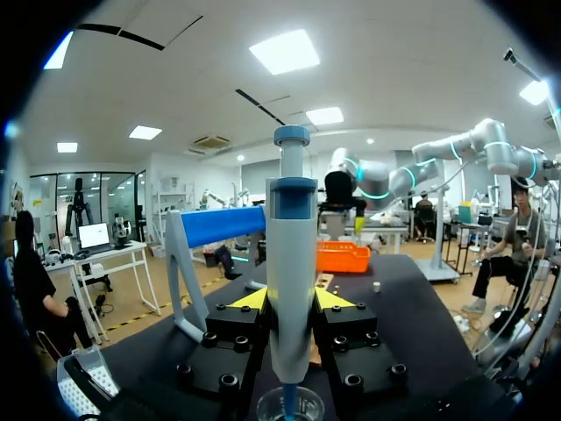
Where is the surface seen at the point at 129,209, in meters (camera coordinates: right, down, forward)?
(-4.922, -0.325, 4.134)

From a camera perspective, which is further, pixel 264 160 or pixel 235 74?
pixel 264 160

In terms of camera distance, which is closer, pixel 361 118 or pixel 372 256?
pixel 372 256

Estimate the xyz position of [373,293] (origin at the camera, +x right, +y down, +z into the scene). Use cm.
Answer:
(25.3, 22.2, 49.0)

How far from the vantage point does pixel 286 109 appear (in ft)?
9.047

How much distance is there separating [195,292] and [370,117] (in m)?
3.863

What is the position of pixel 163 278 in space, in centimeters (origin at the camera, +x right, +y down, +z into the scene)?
(-198.3, 92.3, 233.5)

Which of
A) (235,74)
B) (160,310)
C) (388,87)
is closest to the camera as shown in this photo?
(160,310)

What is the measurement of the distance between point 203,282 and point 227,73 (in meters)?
2.765

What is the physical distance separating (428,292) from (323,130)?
4.016 meters

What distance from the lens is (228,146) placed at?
441.2cm

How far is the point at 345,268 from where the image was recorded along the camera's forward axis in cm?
68.2

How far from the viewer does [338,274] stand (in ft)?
2.173

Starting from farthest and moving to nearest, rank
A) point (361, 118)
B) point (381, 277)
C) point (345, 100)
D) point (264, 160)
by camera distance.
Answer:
point (264, 160) → point (361, 118) → point (345, 100) → point (381, 277)

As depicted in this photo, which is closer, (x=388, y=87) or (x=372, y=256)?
(x=372, y=256)

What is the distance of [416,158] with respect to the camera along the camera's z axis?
2.220 ft

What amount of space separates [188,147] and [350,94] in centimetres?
389.3

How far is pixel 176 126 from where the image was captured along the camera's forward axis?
2.717 meters

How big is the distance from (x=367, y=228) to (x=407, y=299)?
4.899 ft

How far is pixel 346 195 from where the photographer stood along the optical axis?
0.437 meters

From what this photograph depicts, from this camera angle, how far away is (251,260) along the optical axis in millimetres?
570

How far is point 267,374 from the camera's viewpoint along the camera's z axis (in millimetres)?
230

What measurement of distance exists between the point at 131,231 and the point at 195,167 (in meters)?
2.861
